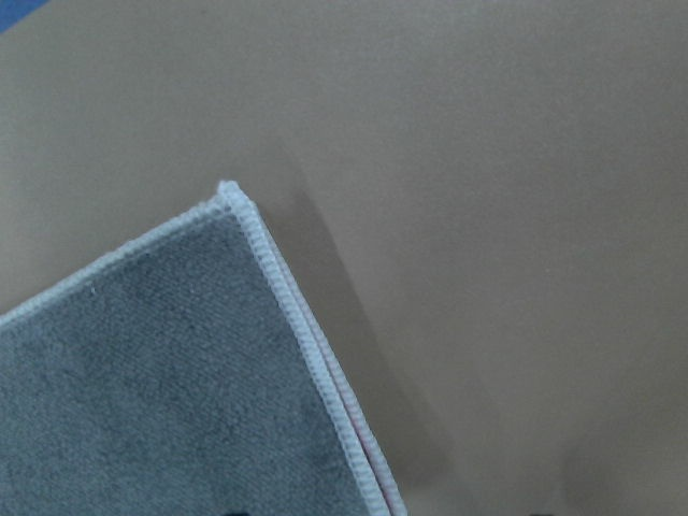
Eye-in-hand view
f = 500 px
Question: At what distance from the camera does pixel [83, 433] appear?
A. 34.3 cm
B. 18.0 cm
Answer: B.

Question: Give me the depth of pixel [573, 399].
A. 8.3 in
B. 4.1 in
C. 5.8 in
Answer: C.

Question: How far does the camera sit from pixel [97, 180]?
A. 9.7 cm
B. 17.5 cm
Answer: B.

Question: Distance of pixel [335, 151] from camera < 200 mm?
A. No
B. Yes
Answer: B.

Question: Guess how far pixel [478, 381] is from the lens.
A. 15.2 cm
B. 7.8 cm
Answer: A.

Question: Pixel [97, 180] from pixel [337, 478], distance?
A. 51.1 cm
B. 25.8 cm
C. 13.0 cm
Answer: C.

